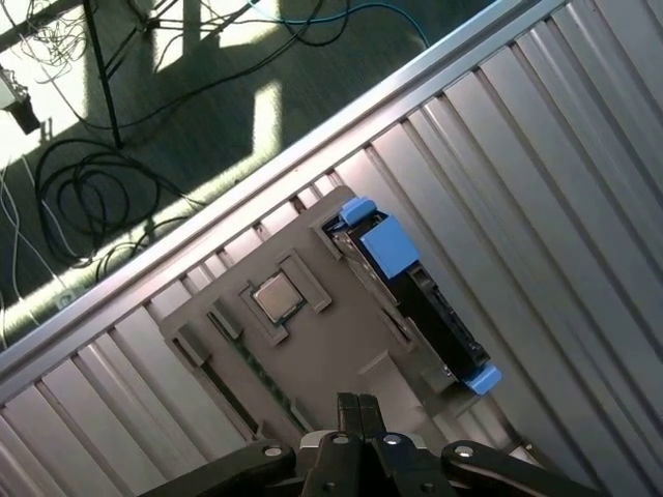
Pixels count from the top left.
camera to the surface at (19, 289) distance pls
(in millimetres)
1180
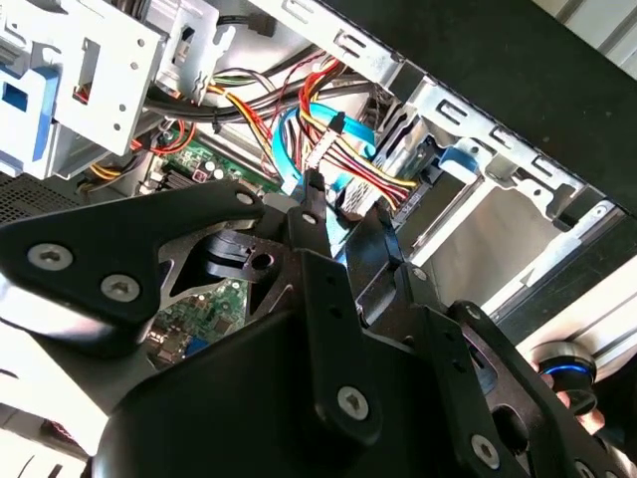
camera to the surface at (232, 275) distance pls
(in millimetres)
110
